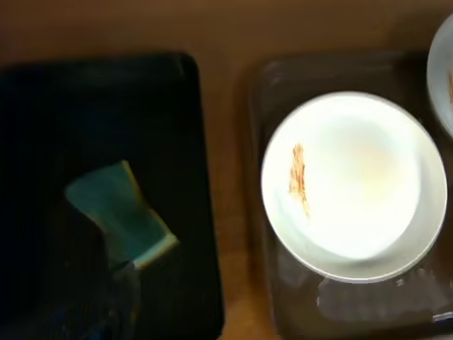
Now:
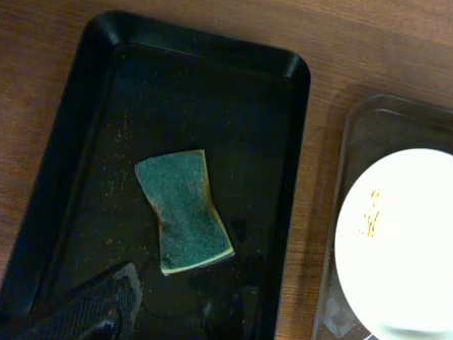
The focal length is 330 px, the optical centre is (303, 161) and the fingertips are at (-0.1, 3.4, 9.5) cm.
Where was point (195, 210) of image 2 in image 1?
[126, 213]
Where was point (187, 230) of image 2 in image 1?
[125, 232]
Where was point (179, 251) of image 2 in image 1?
[123, 251]
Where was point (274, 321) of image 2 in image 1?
[220, 294]
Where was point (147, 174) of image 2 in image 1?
[77, 194]
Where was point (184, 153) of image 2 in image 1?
[108, 168]
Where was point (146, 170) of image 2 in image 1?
[75, 190]
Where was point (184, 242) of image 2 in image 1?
[124, 242]
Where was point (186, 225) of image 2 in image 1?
[122, 228]
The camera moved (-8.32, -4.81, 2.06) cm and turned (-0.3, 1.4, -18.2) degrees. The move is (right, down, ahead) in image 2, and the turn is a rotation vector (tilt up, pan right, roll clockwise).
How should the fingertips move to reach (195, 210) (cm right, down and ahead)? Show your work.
In image 1: (126, 213)
Lens distortion: small
With the camera's turn undone = (126, 213) rotated by (0.3, -1.4, 18.2) degrees = (108, 152)
Shift in x = 108 - 195 = -87 px
Pixels from centre = 108 - 303 = -195 px
Depth = (focal length × move right - pixels from centre × move ahead) / shift = (330 × (-8.32) - (-195) × 2.06) / (-87) = (-2745.6 - (-401.7)) / (-87) = -2343.9 / (-87) = 26.9 cm
Right of the camera = (x - centre x) × depth / focal length = (195 - 303) × 26.9 / 330 = -8.8 cm
Down from the camera = (y - centre y) × depth / focal length = (210 - 161) × 26.9 / 330 = 4.0 cm
Offset = (right, down, depth) - fingertips = (-8.8, 4.0, 26.9) - (-0.1, 3.4, 9.5) = (-8.7, 0.6, 17.4) cm
Between the fingers? no
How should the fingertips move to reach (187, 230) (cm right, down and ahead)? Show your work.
In image 1: (125, 232)
Lens distortion: small
With the camera's turn undone = (125, 232) rotated by (0.3, -1.4, 18.2) degrees = (101, 170)
Shift in x = 101 - 187 = -86 px
Pixels from centre = 101 - 303 = -202 px
Depth = (focal length × move right - pixels from centre × move ahead) / shift = (330 × (-8.32) - (-202) × 2.06) / (-86) = (-2745.6 - (-416.12)) / (-86) = -2329.48 / (-86) = 27.1 cm
Right of the camera = (x - centre x) × depth / focal length = (187 - 303) × 27.1 / 330 = -9.5 cm
Down from the camera = (y - centre y) × depth / focal length = (230 - 161) × 27.1 / 330 = 5.7 cm
Offset = (right, down, depth) - fingertips = (-9.5, 5.7, 27.1) - (-0.1, 3.4, 9.5) = (-9.4, 2.3, 17.6) cm
Between the fingers? no
